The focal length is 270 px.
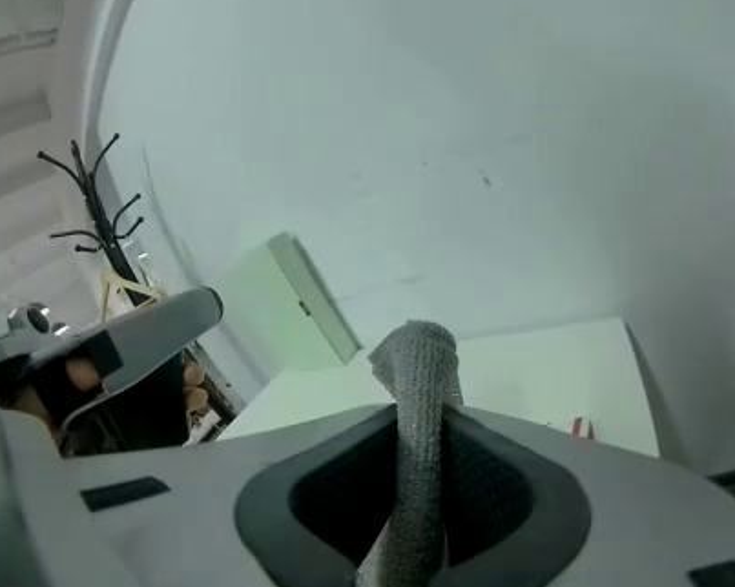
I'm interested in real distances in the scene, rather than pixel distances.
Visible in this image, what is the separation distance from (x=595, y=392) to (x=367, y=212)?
0.432 meters

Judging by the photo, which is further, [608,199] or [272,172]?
[272,172]

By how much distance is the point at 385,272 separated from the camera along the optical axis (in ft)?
1.688

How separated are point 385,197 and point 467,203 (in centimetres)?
13.7

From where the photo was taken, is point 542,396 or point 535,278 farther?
point 535,278

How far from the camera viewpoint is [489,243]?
383 mm

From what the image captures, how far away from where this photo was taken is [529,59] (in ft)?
0.770

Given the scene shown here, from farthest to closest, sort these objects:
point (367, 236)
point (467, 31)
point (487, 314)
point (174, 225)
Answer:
1. point (174, 225)
2. point (367, 236)
3. point (487, 314)
4. point (467, 31)

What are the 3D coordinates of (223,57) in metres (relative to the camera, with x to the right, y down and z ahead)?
(-0.340, -0.503, 0.468)

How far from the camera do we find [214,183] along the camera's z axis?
2.194ft

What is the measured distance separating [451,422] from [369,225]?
430 millimetres

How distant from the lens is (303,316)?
605 millimetres

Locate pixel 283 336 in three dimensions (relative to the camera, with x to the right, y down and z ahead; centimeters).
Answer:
(-20.9, 10.6, 68.8)

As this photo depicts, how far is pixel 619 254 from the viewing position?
284 mm

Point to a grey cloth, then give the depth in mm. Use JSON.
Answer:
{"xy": [418, 398], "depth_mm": 94}

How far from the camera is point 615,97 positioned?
20.1 cm

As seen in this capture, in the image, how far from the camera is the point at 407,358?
0.100 meters

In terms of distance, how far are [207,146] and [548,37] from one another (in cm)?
75.2
